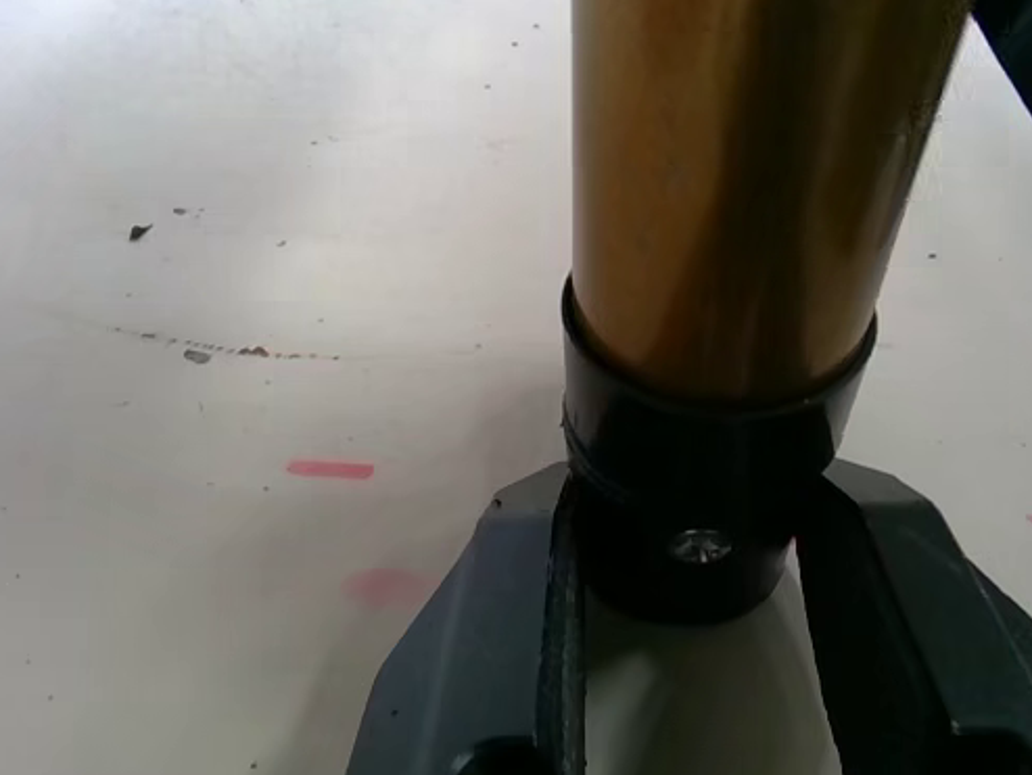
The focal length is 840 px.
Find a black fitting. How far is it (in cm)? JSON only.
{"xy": [698, 485], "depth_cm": 7.6}
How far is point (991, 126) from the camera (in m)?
0.191
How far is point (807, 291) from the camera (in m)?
0.063
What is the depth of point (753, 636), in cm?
9.5
